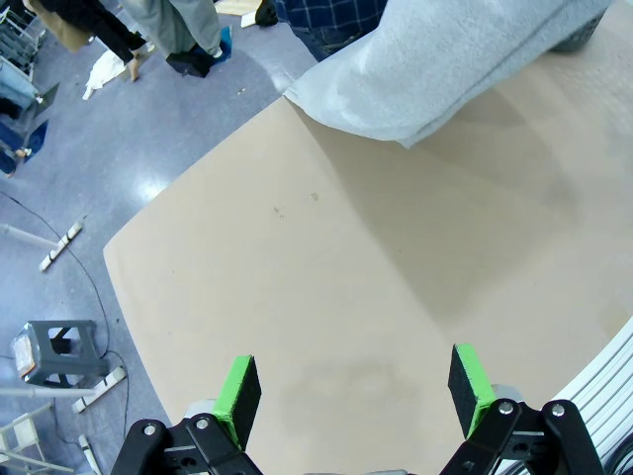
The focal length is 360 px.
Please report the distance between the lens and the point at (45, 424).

approximately 161 cm

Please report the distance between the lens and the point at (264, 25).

approximately 182 cm

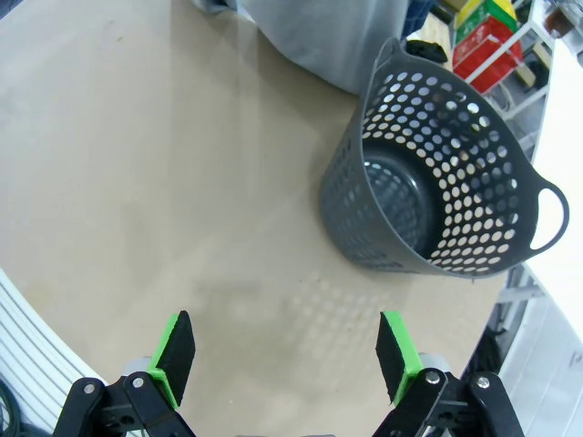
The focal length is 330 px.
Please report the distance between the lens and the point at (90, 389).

approximately 8 cm

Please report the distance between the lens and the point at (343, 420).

approximately 42 cm

